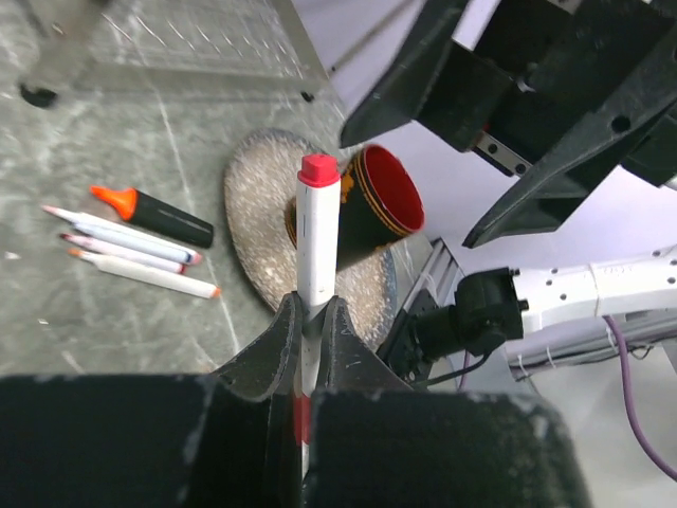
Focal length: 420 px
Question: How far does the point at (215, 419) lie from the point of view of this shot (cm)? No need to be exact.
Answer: 4 cm.

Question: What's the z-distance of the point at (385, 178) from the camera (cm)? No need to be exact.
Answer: 45 cm.

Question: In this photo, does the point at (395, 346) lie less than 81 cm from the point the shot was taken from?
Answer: Yes.

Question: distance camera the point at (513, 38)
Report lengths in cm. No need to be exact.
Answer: 22 cm.

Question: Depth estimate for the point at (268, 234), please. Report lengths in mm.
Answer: 416 mm.

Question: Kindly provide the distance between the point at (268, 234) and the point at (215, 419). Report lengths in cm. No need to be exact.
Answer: 38 cm.

